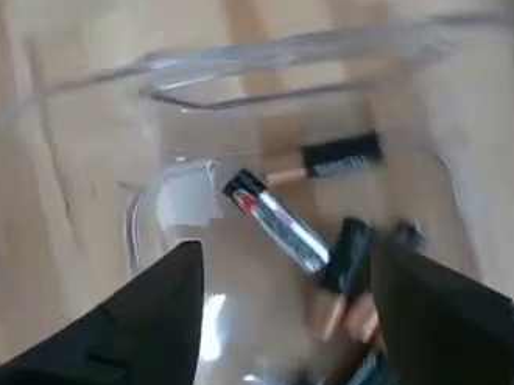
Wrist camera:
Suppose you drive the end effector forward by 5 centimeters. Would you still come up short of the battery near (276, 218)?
Yes.
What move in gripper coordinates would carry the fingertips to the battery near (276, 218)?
Right by 0.1 centimeters, down by 3.9 centimeters, forward by 10.2 centimeters.
